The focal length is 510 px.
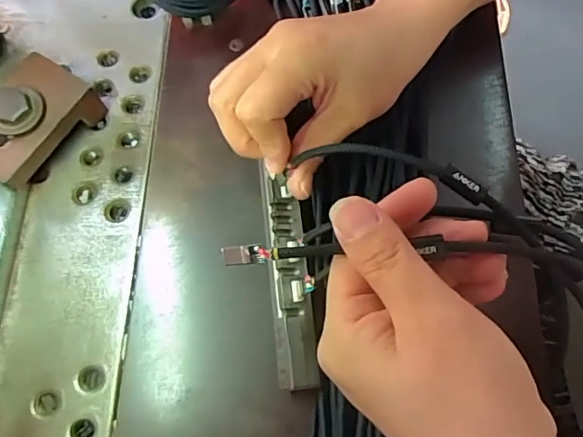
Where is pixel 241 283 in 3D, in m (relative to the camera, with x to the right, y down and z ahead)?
(-0.028, 0.038, 0.297)

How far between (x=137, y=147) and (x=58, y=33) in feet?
0.35

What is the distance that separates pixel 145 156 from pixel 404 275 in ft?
0.68

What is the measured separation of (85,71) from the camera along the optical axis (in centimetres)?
34.9

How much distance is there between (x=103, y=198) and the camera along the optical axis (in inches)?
12.39

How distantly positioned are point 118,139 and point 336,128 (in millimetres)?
148

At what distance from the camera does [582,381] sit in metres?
0.34

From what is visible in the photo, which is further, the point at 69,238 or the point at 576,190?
the point at 576,190

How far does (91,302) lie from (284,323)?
0.366 ft

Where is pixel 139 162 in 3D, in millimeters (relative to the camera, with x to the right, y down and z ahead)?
(-94, -35, 323)

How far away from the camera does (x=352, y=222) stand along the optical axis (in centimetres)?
18.3

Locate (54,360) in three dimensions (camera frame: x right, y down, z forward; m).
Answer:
(-0.127, 0.077, 0.282)

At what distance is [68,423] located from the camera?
272 millimetres

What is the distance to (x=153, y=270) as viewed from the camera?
0.980 ft

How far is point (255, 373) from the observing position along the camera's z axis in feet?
0.91

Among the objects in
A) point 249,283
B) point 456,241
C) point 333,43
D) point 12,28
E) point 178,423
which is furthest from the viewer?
point 12,28

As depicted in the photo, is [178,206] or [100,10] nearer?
[178,206]

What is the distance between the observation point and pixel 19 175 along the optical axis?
29.9 centimetres

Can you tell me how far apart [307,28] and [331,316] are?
0.469 ft

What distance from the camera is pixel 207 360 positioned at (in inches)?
10.96

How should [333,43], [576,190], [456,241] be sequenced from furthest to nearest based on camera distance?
[576,190] > [333,43] > [456,241]

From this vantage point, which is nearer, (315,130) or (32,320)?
(315,130)
